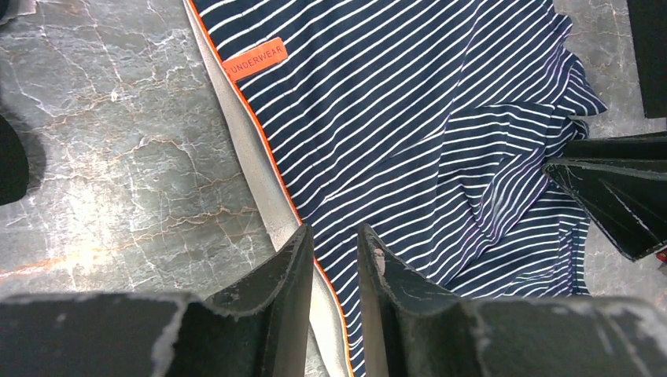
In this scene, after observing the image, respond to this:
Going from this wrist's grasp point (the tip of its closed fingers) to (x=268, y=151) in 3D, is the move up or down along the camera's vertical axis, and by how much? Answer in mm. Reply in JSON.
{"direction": "up", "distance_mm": 36}

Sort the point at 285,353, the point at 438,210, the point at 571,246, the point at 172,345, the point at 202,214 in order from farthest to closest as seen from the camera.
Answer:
the point at 571,246
the point at 438,210
the point at 202,214
the point at 285,353
the point at 172,345

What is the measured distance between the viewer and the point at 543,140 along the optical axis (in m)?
0.239

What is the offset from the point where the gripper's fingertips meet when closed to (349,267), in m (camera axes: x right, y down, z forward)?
(0.008, 0.025, 0.039)

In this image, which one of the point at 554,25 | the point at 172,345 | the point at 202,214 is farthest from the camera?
the point at 554,25

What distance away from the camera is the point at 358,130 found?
0.602ft

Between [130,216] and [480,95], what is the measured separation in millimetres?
204

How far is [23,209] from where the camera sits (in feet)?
0.416

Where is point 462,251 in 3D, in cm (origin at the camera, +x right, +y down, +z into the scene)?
(8.2, 4.1, 22.3)

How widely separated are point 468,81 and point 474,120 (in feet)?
0.081

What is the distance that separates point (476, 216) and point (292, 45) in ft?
0.502

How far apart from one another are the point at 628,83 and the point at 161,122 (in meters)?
0.379

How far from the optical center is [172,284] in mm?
152

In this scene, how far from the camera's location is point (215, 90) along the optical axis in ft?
0.501

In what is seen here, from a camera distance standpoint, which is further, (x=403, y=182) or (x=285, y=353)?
(x=403, y=182)

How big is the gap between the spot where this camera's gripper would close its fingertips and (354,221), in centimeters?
3.9

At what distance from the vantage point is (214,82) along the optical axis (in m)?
0.152

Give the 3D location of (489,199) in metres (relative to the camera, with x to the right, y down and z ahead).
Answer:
(0.100, 0.007, 0.224)

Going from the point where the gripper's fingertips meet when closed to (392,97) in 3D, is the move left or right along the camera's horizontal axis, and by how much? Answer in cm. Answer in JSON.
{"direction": "right", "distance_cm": 3.2}

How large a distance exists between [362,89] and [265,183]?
0.072m

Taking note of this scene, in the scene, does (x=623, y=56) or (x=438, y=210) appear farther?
(x=623, y=56)

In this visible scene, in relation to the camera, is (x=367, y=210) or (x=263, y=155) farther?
(x=367, y=210)

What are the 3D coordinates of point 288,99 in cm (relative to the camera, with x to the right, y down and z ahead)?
(-2.4, -4.4, 16.4)

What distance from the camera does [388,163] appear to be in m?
0.192

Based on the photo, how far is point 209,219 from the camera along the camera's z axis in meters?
0.156

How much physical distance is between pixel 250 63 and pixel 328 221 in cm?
8.6

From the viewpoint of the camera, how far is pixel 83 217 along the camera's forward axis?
0.443 ft
